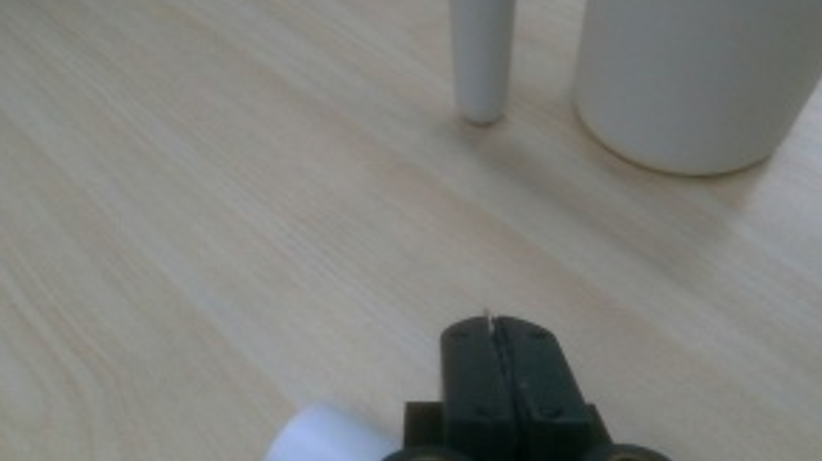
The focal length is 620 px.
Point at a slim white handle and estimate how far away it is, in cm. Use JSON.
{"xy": [490, 21], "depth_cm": 17.4}
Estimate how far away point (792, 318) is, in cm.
16.2
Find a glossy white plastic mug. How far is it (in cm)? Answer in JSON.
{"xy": [701, 60], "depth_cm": 15.7}
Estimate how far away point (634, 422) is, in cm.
14.8
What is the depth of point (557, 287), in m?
0.170
